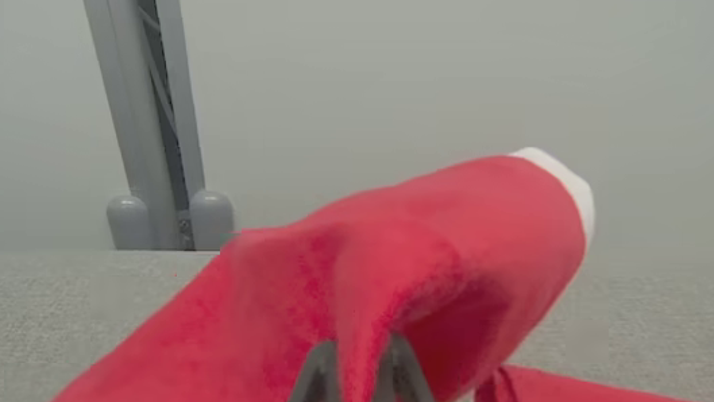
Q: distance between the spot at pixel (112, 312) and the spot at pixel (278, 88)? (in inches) 12.3
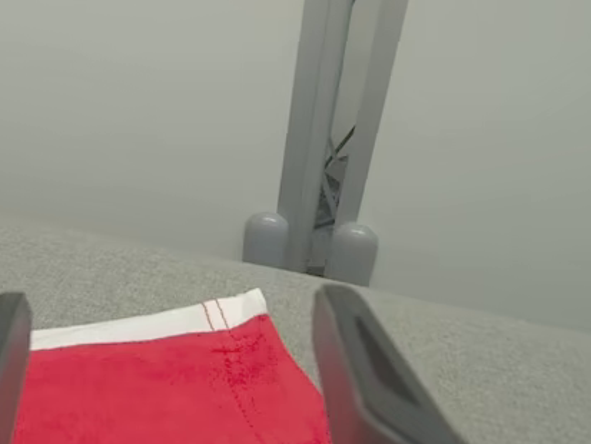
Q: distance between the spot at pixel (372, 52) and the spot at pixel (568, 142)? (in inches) 6.3
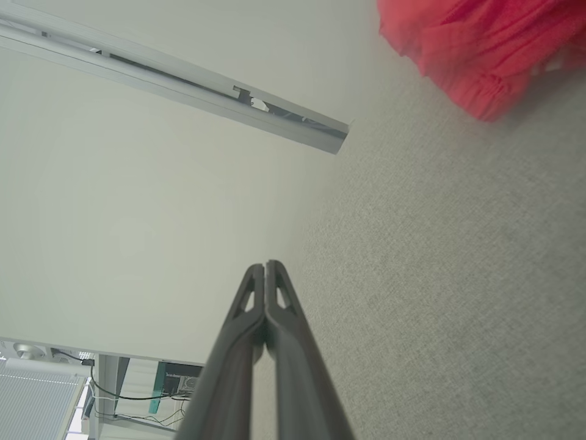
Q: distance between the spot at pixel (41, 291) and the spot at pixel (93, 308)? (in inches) 5.8
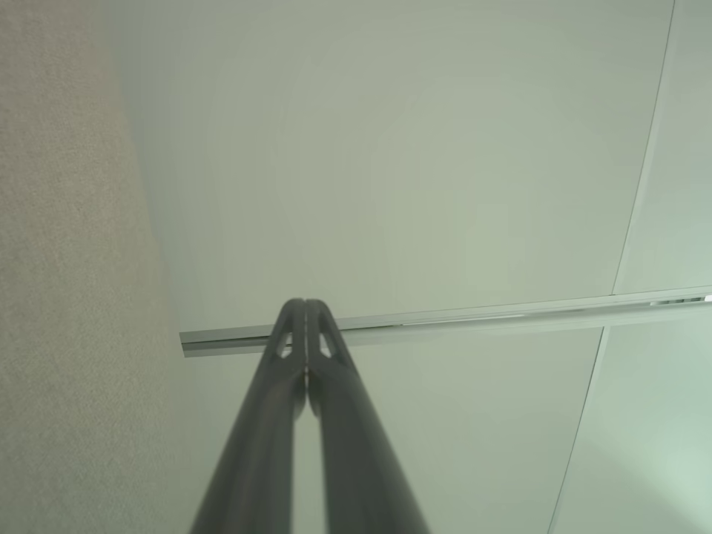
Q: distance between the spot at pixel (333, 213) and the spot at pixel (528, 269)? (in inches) 17.9
